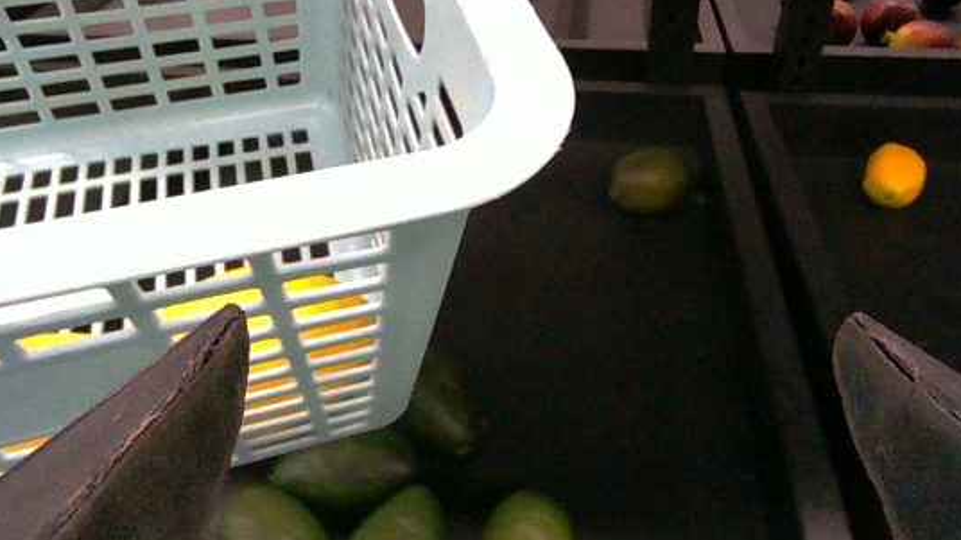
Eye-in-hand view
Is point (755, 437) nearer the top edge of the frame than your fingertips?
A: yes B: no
B
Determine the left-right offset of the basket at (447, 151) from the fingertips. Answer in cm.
left: 1.5cm
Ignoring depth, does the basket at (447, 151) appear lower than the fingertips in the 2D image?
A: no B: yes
A
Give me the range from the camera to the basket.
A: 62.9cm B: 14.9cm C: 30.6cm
B
